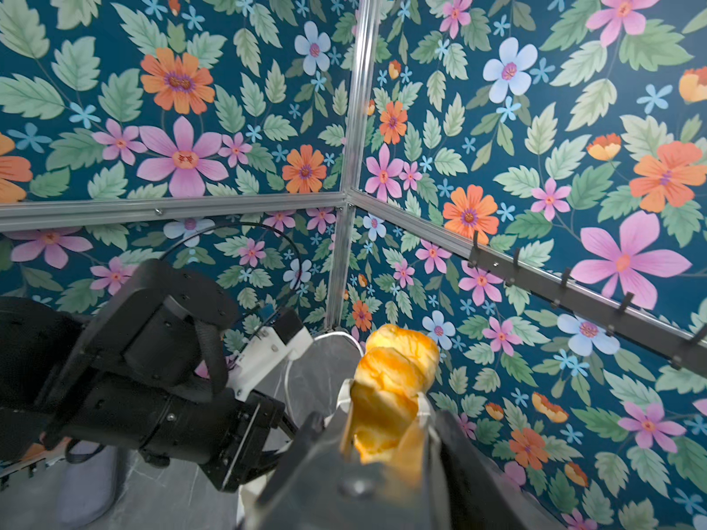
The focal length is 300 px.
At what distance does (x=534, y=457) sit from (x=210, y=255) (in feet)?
2.49

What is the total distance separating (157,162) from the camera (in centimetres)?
51.8

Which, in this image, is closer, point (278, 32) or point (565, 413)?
point (565, 413)

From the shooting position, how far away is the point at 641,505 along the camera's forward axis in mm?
454

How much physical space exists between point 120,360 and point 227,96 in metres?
0.49

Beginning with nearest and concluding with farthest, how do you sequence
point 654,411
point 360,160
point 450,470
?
point 450,470, point 654,411, point 360,160

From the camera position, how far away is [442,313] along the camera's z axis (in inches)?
26.47

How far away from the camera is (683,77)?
33.3 centimetres

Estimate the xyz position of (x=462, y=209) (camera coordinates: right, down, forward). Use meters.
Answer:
(0.223, -0.105, 0.584)

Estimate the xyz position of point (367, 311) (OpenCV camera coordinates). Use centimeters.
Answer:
(4.7, 12.4, 85.7)

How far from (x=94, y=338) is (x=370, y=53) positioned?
2.369 feet

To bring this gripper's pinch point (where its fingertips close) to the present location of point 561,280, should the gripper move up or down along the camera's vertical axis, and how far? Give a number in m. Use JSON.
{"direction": "up", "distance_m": 0.027}

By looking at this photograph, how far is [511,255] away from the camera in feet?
1.75

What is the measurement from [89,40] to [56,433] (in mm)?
471

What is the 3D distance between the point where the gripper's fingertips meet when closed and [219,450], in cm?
20.9

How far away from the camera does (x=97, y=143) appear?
1.518ft

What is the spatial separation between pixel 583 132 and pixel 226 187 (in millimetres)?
623

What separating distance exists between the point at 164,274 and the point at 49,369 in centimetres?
8.0

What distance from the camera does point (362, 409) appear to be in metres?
0.10

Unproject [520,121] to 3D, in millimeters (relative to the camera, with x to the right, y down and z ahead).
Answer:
(281, -224, 475)

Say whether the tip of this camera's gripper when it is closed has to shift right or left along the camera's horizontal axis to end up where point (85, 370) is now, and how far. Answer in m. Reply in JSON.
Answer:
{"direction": "left", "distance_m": 0.165}

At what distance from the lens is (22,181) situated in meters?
0.43

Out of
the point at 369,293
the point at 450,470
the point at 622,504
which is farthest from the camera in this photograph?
the point at 369,293

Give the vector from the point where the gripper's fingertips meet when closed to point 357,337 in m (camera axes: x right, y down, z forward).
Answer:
(0.010, 0.157, 0.815)

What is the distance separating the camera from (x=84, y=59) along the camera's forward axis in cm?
41.9

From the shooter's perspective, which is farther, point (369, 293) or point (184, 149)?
point (369, 293)

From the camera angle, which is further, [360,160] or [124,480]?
[360,160]
